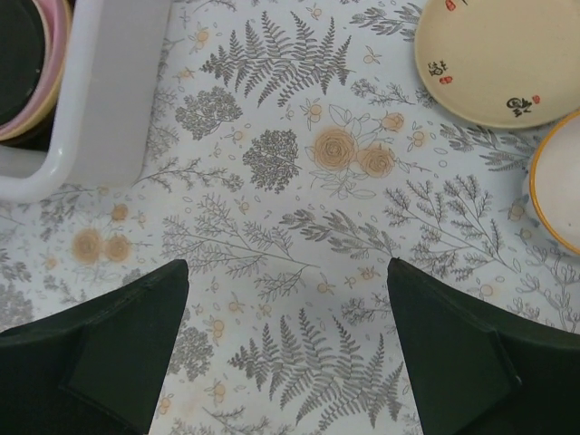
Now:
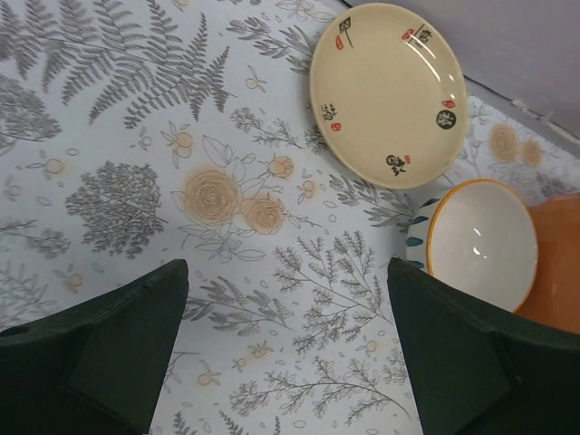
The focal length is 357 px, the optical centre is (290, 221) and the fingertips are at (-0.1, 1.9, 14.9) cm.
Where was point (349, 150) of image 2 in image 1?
[460, 99]
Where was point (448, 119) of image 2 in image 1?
out of view
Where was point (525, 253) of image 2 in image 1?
out of view
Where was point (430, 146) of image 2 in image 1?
[565, 81]
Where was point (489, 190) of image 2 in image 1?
out of view
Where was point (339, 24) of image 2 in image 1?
out of view
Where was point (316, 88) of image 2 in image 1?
[421, 50]
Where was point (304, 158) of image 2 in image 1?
[415, 112]
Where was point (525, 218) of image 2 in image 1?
out of view
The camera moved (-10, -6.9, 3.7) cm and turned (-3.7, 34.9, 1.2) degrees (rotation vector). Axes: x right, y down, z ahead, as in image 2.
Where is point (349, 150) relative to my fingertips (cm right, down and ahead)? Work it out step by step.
Match in image 1: (460, 99)
Lens distortion: small
Corrected for the turn = (460, 99) rotated by (3.7, -34.9, -1.2) degrees = (229, 83)
Disparity in x = 229 - 349 = -120 px
Pixels from centre = 229 - 290 = -61 px
Depth = (focal length * move right - pixels from centre * move ahead) / disparity = (357 * (-10) - (-61) * 3.7) / (-120) = (-3570 - (-225.7)) / (-120) = -3344.3 / (-120) = 27.9 cm
Right of the camera = (x - centre x) * depth / focal length = (349 - 290) * 27.9 / 357 = 4.6 cm
Down from the camera = (y - centre y) * depth / focal length = (150 - 221) * 27.9 / 357 = -5.5 cm
From the fingertips = (right, down, depth) - fingertips = (4.6, -5.5, 27.9) - (-0.1, 1.9, 14.9) = (4.7, -7.4, 13.0) cm
Between the fingers? no
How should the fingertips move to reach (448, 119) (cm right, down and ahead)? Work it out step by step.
Match in image 1: out of view, so can't triangulate
Estimated depth ~ 31.5 cm
Right of the camera = (x - centre x) * depth / focal length = (448 - 290) * 31.5 / 357 = 13.9 cm
Down from the camera = (y - centre y) * depth / focal length = (119 - 221) * 31.5 / 357 = -9.0 cm
From the fingertips = (right, down, depth) - fingertips = (13.9, -9.0, 31.5) - (-0.1, 1.9, 14.9) = (14.0, -10.9, 16.6) cm
Between the fingers? no
